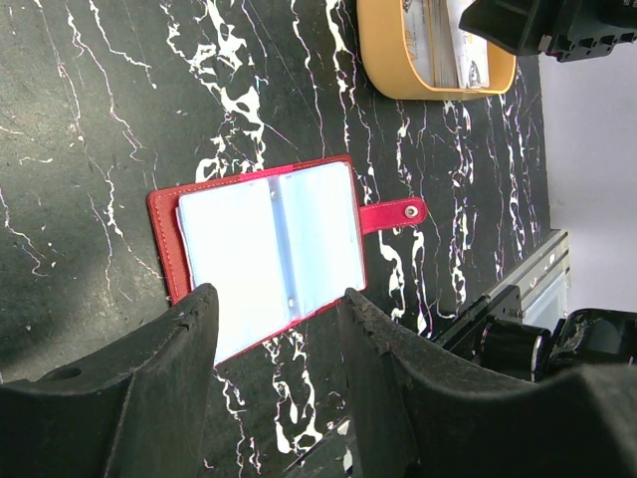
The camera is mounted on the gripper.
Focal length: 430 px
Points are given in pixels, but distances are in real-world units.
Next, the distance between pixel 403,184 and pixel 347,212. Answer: 92 mm
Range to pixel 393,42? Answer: 301 mm
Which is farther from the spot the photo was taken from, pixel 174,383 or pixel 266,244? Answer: Pixel 266,244
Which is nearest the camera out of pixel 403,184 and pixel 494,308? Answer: Pixel 403,184
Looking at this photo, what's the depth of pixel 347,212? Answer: 307 mm
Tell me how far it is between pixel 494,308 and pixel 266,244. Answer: 341 mm
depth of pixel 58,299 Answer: 186 mm
